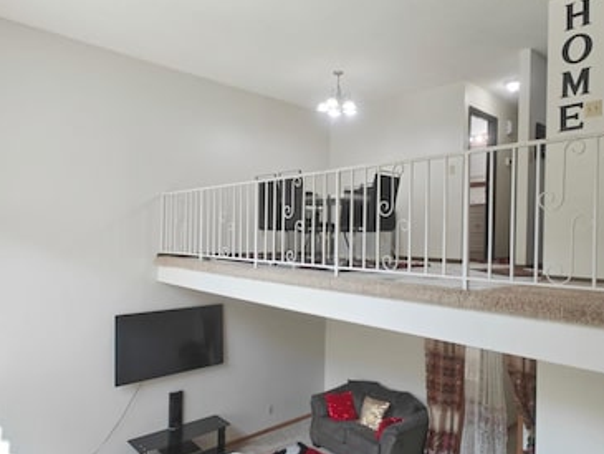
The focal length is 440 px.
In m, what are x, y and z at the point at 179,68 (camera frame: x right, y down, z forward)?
(-1.38, -1.82, 5.21)

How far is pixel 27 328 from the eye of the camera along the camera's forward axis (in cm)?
429

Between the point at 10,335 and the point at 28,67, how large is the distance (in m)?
2.47

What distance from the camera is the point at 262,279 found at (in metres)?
3.49

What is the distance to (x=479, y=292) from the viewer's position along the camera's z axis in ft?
7.06

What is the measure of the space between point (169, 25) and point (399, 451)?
5.01m

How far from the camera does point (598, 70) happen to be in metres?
2.65

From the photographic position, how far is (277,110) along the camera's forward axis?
6.22 metres

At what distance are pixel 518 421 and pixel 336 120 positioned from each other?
4751 mm

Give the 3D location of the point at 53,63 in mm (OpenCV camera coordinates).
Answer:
(-2348, -1560, 4432)

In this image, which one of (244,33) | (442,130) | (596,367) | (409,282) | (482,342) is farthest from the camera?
(442,130)

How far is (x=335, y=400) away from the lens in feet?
18.5

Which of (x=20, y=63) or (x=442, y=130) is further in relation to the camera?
(x=442, y=130)

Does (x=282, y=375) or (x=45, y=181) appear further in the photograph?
(x=282, y=375)

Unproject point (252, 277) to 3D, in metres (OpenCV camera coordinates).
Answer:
(-0.38, 0.42, 3.61)

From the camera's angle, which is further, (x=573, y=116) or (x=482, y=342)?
(x=573, y=116)

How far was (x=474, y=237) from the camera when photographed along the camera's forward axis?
211 inches

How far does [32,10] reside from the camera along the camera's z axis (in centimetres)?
398

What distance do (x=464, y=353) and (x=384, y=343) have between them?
121cm

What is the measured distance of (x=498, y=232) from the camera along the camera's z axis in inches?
209

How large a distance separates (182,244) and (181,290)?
2.12 feet

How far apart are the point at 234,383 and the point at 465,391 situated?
9.58 feet

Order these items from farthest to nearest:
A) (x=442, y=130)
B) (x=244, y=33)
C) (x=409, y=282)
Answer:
(x=442, y=130), (x=244, y=33), (x=409, y=282)
